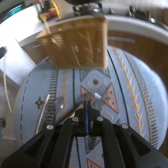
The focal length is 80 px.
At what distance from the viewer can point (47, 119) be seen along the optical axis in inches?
8.04

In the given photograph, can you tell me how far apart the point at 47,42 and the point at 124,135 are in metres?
0.235

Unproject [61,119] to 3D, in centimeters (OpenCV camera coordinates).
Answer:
(-6.4, 9.7, 19.8)

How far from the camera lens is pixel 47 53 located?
0.708 ft

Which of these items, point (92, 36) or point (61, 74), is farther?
point (61, 74)

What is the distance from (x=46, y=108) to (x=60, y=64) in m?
0.152

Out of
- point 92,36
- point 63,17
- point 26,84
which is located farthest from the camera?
point 63,17

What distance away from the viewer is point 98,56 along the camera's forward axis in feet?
0.653

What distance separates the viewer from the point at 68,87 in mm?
240

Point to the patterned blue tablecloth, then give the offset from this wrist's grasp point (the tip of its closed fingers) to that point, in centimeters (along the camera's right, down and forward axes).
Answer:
(145, 90), offset (17.2, -1.8, 5.2)

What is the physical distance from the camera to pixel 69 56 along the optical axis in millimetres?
215

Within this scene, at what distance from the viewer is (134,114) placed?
162 mm

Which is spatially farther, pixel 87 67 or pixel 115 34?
pixel 115 34

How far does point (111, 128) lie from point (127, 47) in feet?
1.274

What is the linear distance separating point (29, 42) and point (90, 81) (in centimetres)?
51.9

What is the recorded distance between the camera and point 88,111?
9.6 centimetres

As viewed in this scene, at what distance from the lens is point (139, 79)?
200 mm

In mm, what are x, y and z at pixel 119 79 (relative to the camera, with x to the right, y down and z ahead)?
(103, -15, 216)
